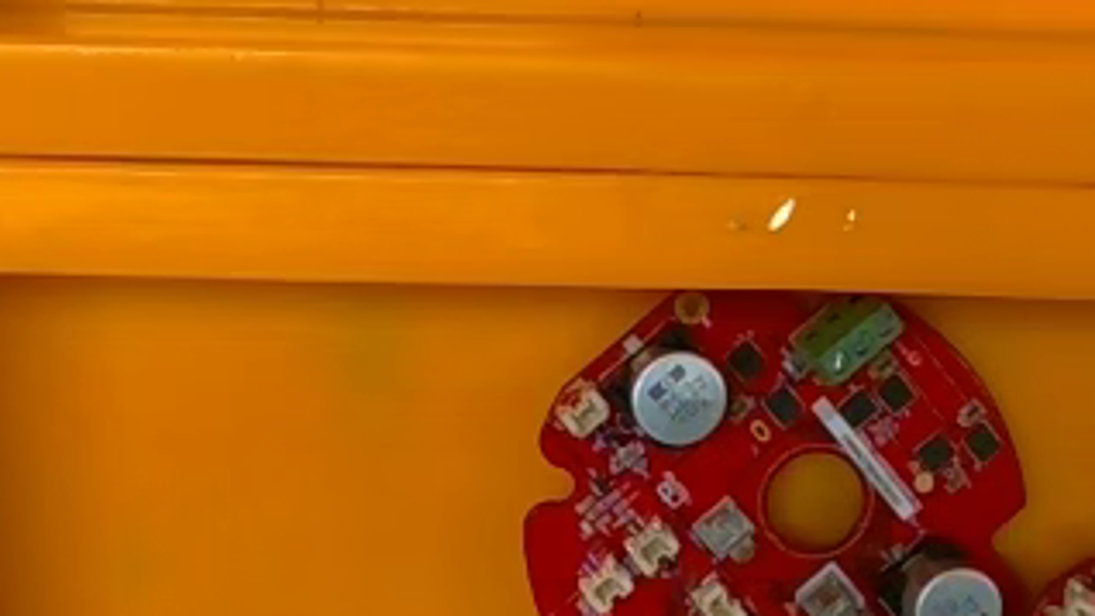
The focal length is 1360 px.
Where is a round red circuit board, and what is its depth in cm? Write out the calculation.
Position in the image: (680, 600)
Edges: (533, 514), (989, 549)
Size in the image = sqrt((989 - 533)**2 + (549 - 514)**2) = 457 px
True size ~ 8.5 cm
Distance = focal length * true size / size in the image = 1360 * 8.5 / 457 = 25.3 cm
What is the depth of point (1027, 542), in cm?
25.5
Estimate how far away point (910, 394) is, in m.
0.243
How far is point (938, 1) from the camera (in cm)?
22.9
